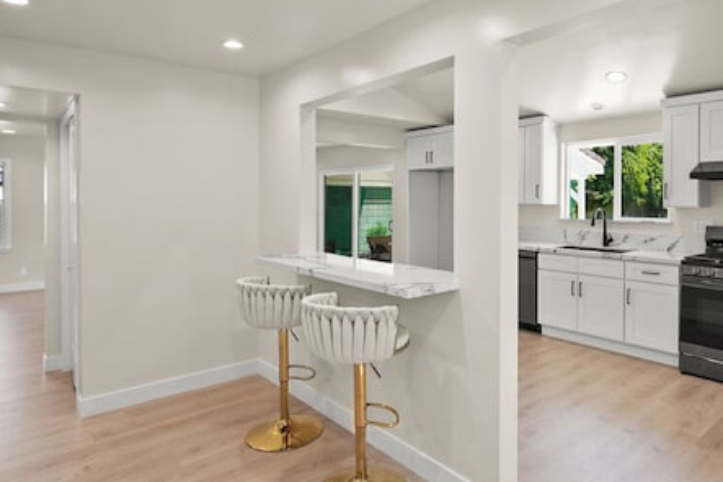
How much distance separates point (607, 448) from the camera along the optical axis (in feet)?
9.29

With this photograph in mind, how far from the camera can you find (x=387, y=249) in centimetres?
629

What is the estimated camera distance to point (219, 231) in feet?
13.6

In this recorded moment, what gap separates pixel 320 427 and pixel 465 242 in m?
1.64

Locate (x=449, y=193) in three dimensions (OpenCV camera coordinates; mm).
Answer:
(1087, -581, 6173)

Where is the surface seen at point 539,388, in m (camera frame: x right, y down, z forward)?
(1.31, 1.07, 3.73)

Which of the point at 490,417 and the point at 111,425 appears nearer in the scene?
the point at 490,417

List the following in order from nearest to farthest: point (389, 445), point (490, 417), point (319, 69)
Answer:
1. point (490, 417)
2. point (389, 445)
3. point (319, 69)

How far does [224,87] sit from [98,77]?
0.84 metres

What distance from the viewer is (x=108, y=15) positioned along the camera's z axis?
2.93 metres

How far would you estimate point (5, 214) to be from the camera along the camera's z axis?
815cm

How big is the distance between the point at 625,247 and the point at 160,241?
410cm

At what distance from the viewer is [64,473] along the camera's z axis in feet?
9.78

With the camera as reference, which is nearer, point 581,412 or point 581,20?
point 581,20

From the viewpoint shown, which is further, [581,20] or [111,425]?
[111,425]

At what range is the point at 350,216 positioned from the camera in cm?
648

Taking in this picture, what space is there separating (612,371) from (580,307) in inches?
29.5

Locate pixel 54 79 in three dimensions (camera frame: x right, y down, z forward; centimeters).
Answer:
(-193, -104, 349)

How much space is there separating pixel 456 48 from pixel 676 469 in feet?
7.90

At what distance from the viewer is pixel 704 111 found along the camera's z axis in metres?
3.80

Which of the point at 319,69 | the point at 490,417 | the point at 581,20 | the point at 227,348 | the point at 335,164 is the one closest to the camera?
the point at 581,20

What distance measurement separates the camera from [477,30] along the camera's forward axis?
88.8 inches

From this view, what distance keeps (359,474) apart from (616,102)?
372 cm
